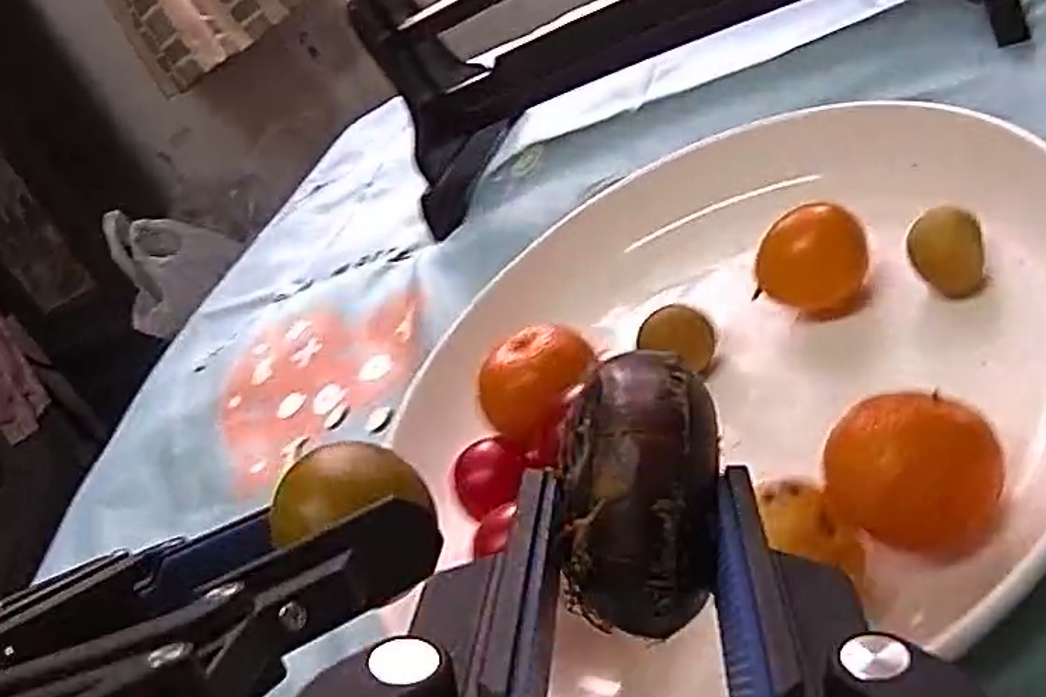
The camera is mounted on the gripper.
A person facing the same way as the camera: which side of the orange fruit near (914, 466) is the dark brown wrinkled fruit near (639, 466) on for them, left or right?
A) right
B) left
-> B
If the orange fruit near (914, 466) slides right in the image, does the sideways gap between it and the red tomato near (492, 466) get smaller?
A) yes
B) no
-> B
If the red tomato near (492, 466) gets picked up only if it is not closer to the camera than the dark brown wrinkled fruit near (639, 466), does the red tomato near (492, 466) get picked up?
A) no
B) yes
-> B
